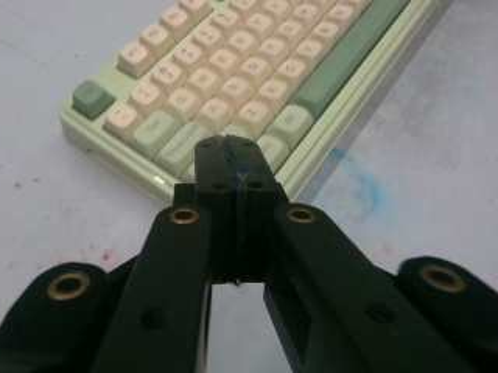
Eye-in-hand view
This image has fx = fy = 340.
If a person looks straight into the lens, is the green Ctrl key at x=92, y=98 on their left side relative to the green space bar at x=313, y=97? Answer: no
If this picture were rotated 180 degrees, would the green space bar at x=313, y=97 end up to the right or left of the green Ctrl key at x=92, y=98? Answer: left
